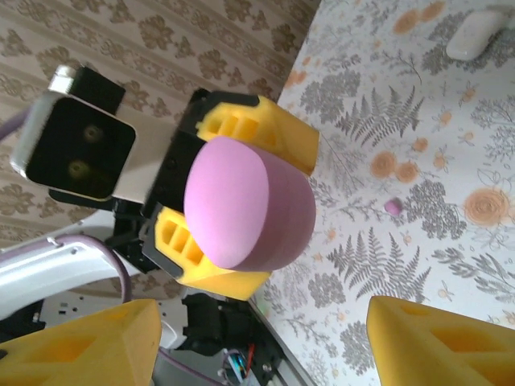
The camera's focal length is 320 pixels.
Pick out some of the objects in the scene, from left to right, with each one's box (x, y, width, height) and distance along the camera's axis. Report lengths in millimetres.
- white plastic object: [0, 211, 118, 108], 299 mm
- white plastic object: [39, 289, 148, 61], 390 mm
- small pink object: [184, 137, 131, 135], 95 mm
- small pink object: [384, 199, 18, 17], 419 mm
- white plastic object: [446, 10, 63, 50], 375 mm

